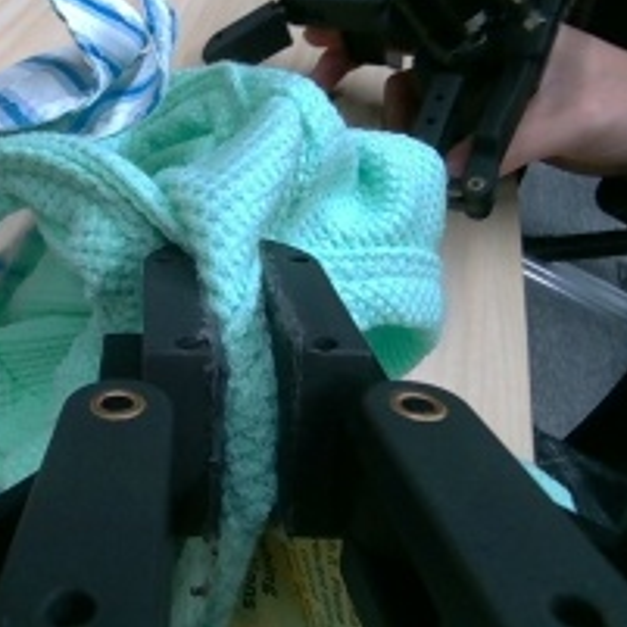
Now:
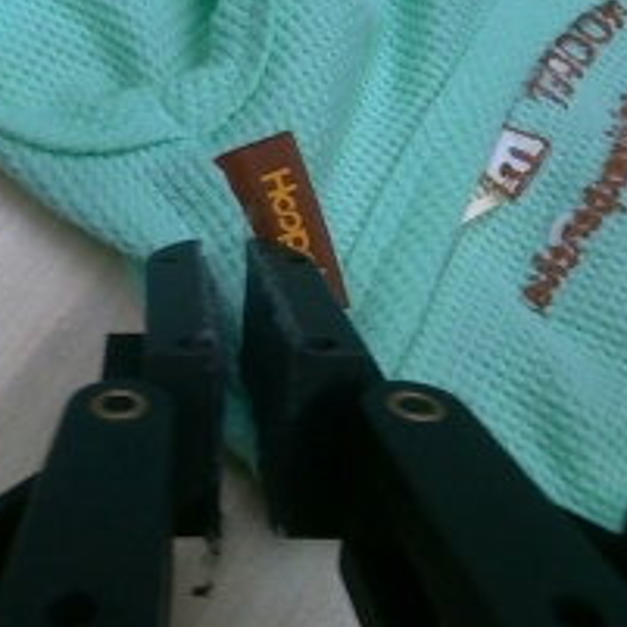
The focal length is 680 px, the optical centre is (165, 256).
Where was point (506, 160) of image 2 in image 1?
hidden
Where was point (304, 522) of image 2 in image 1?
on the gripper
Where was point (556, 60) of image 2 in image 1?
hidden
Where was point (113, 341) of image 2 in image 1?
on the gripper
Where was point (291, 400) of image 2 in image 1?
on the gripper
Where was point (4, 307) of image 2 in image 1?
out of view
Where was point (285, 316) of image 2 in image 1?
on the gripper
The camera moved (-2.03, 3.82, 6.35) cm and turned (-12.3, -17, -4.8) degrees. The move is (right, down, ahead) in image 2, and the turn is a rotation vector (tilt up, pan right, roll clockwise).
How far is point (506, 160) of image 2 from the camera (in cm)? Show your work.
Same point in image 1: hidden, so can't triangulate
Estimated depth ≈ 11.8 cm
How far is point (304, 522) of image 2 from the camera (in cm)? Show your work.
Same point in image 1: it moves with the camera, so can't triangulate
Estimated depth ≈ 7.7 cm
